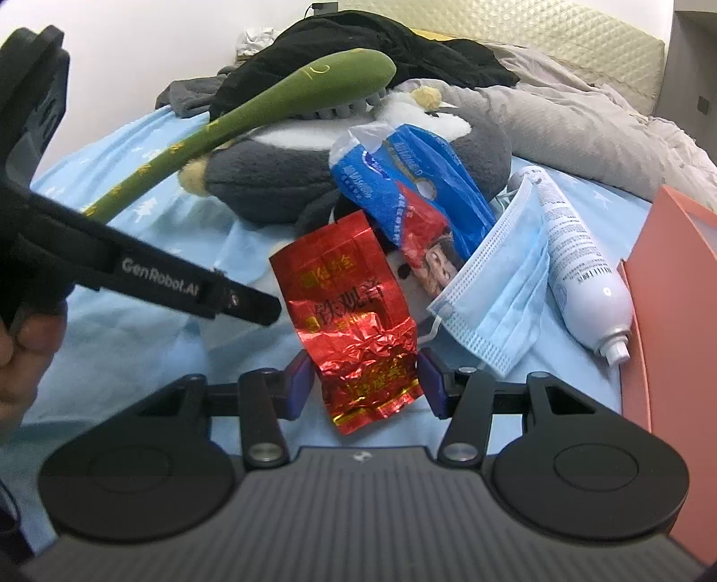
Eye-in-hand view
If I add a logo on one half, which half keeps it off the white tube, left or right?
left
Sweeping sideways from the photo's centre, which direction gets you to the light blue face mask before you hit the edge, right or left?
right
If a second camera were placed far out along the first camera's view direction, facing back at it, which object would it see as closer, the crinkled red foil packet seen at (354, 323) or the white tube?
the white tube
Starting from the middle of the photo, should the arm slide right or left to avoid the light blue face mask?
left
Assuming grippers parked at each side edge of the image and the closer one picks things up, will the right gripper pick up the white tube?
yes
If the camera's view of one object were obstructed by the other after lining them up, which would be doing the obstructing, the crinkled red foil packet seen at (354, 323) or the white tube?
the crinkled red foil packet
